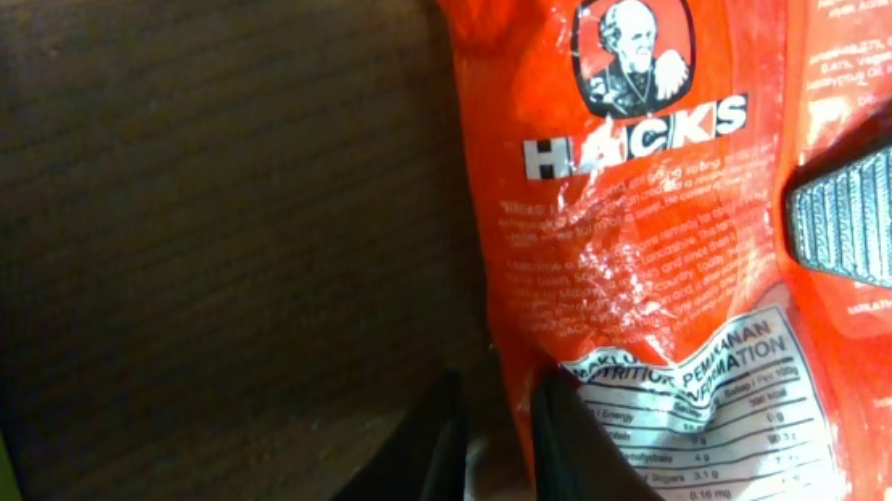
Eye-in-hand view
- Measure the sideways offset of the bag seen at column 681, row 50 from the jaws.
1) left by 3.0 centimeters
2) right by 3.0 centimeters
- 2
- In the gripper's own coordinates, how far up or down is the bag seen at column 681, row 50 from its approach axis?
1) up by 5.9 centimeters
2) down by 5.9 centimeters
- 1
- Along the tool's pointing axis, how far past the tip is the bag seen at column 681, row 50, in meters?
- 0.013 meters
